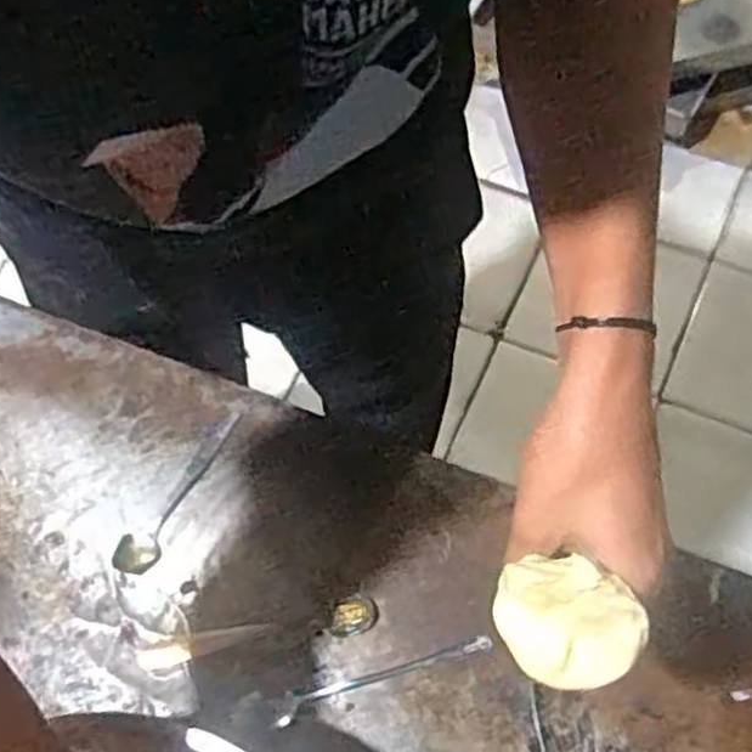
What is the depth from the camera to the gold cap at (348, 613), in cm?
64.3
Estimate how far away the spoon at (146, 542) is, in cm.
66.8
